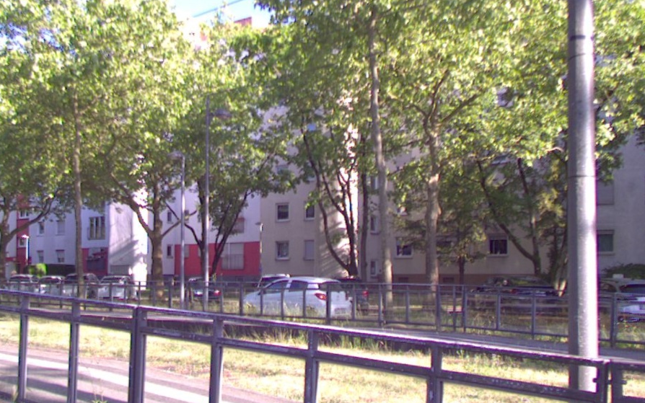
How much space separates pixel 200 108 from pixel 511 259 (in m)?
21.8

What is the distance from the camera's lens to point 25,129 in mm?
30771

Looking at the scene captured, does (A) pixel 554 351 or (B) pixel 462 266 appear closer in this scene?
(A) pixel 554 351

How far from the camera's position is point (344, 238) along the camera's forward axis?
38.4m

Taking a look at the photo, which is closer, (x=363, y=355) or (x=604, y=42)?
(x=604, y=42)

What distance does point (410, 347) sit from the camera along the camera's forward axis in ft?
42.7

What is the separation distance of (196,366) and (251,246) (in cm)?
4352

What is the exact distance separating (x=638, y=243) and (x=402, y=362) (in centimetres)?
3362

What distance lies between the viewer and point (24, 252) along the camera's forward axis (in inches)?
2690

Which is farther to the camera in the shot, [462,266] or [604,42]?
[462,266]

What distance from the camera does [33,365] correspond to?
772 centimetres

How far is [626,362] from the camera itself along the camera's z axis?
11.1 m

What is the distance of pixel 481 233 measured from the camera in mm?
45251

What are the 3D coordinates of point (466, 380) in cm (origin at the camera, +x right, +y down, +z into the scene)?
(180, 221, 920)

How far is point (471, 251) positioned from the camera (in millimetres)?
45373

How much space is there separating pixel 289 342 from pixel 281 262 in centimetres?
3825

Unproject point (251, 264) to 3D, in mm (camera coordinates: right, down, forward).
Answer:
(-5429, 4672, 53979)

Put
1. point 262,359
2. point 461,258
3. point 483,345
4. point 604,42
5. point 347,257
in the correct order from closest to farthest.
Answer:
point 604,42 → point 262,359 → point 483,345 → point 461,258 → point 347,257

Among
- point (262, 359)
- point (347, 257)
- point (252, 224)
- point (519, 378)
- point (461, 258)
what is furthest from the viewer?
point (252, 224)

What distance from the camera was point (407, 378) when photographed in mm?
9609

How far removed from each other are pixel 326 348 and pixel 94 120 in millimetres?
20365

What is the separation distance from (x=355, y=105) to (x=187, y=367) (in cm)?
1853

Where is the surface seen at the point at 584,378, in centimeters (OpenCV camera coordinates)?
(341, 228, 973)
